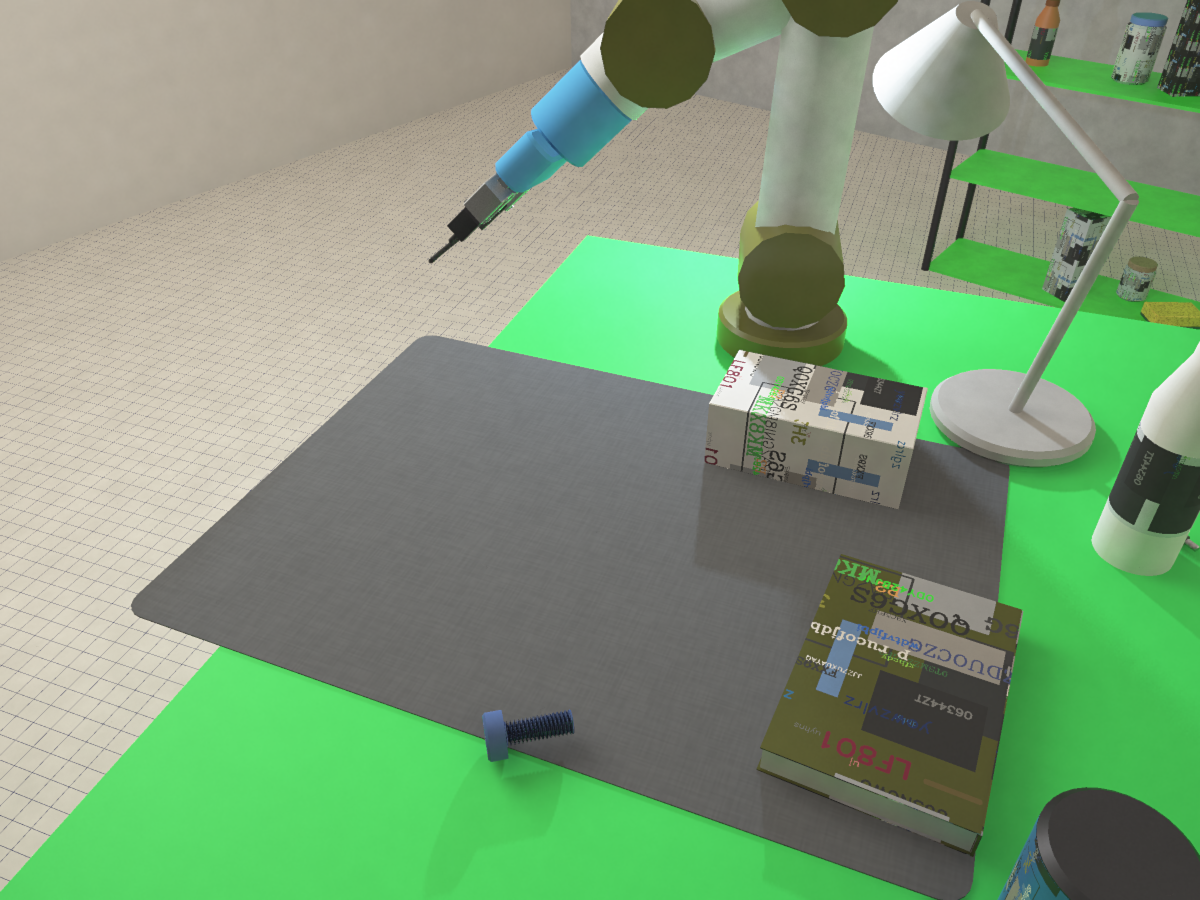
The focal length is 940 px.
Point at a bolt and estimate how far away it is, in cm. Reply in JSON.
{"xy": [521, 731], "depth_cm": 59.4}
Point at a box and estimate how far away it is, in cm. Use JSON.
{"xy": [815, 427], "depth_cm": 78.1}
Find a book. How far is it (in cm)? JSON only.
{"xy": [898, 702], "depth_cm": 60.9}
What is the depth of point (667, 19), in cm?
83.2
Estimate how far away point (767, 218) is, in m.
0.92
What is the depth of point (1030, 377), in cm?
84.3
